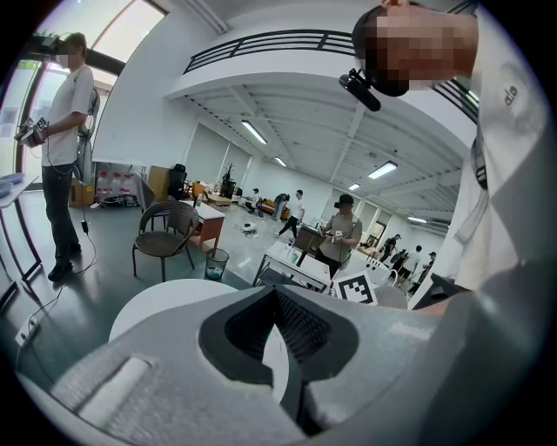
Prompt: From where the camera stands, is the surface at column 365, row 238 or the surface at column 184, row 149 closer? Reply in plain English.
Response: The surface at column 365, row 238 and the surface at column 184, row 149 differ in depth, and the closer of them is the surface at column 184, row 149.

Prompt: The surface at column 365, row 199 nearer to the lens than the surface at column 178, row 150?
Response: No

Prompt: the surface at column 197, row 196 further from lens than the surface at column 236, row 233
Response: No

